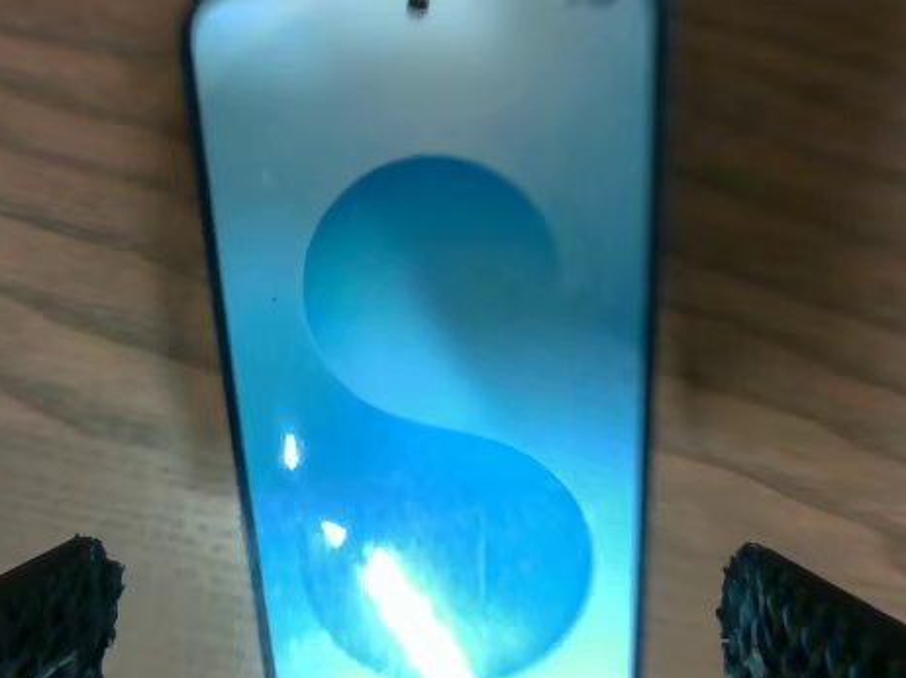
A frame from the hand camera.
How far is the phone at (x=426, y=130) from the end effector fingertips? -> approx. 2.7 inches
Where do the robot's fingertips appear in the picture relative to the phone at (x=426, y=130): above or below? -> below
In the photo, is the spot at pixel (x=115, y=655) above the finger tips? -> no
